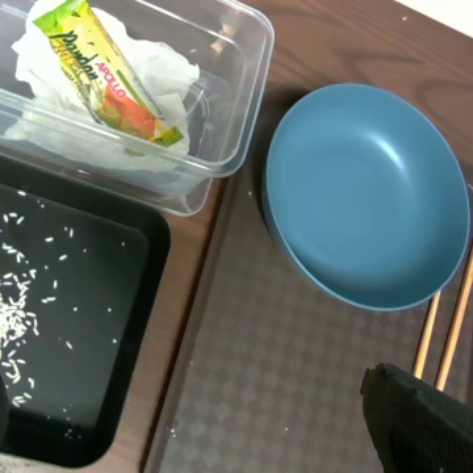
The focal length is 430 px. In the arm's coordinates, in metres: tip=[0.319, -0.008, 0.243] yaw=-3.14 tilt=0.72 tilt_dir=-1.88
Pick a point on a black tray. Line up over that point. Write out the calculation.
Black tray: at (63, 426)
Where the gripper would land: (93, 348)
Gap right in the image: about -0.019 m
Gap up in the image: about -0.056 m
Image right, in the arm's axes = (cos(yaw), sin(yaw)) = (cos(-3.14), sin(-3.14)) = (-1.000, -0.002)
Image up, in the arm's axes = (-sin(yaw), cos(yaw)) = (0.002, -1.000)
Move = gap right * image right + gap up * image up = -0.019 * (-1.000, -0.002) + (-0.056) * (0.002, -1.000) = (0.019, 0.056) m
Goal = tip + move = (0.319, -0.008) + (0.019, 0.056) = (0.338, 0.048) m
Distance to move = sqrt(0.019^2 + 0.056^2) = 0.059 m
Lined up already (within 0.02 m)? 0.059 >= 0.02, so no
